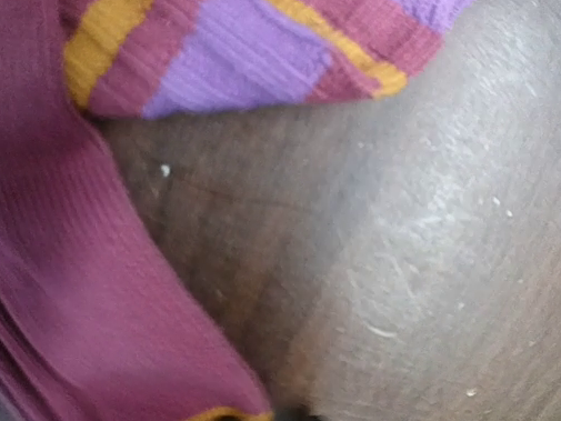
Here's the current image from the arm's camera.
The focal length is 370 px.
The spot at pixel 101,298 has a depth from the camera of 0.07m.
The distance between the camera and the spot at pixel 201,72 comes out to 0.07m.
The camera sees the spot at pixel 144,182 at a depth of 0.08m.
The z-distance from the camera to the spot at pixel 2,19 is 0.06m.
distance from the spot at pixel 2,19 to the spot at pixel 201,72 is roughly 0.05m
Measured from the camera, the spot at pixel 449,74 is 0.08m away.
